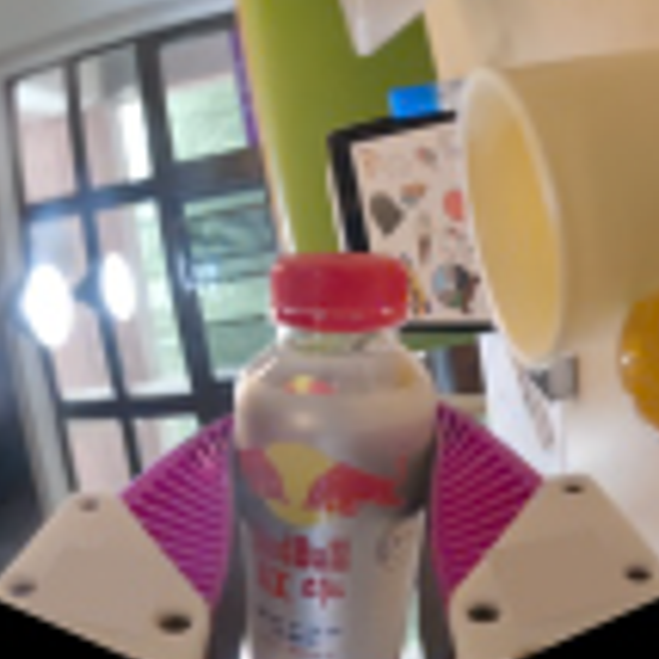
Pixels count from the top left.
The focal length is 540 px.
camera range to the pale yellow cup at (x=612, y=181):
0.4 ft
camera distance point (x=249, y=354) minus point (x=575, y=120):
9.8 ft
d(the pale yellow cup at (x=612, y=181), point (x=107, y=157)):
10.9 ft
